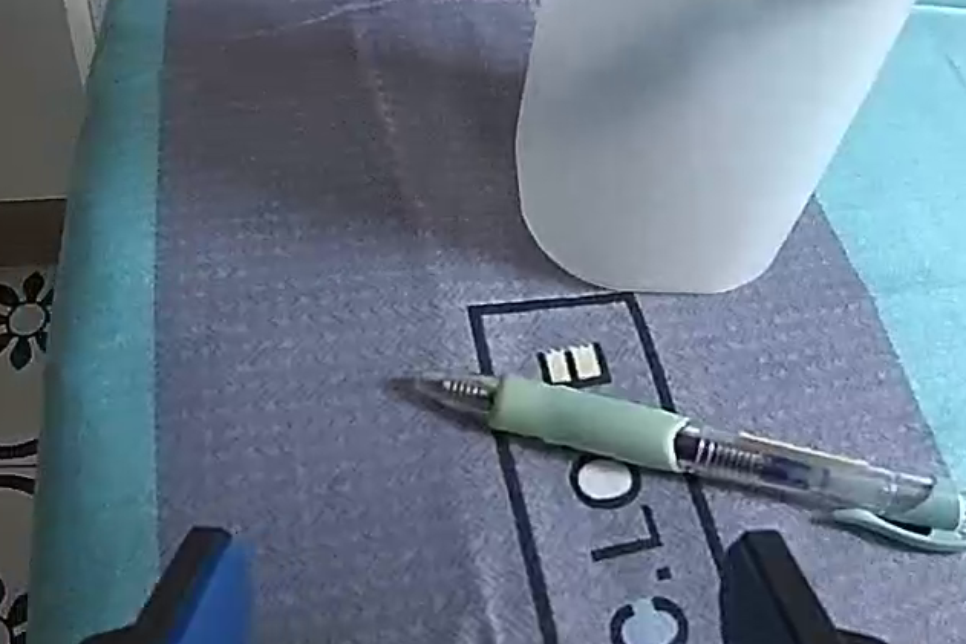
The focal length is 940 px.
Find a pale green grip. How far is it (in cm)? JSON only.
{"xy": [573, 418], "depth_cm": 18.1}
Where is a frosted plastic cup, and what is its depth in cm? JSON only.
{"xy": [701, 66], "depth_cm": 15.8}
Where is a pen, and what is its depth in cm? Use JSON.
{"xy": [914, 508], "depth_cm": 18.0}
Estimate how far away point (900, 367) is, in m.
0.210
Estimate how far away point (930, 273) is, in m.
0.230
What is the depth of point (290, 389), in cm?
18.2
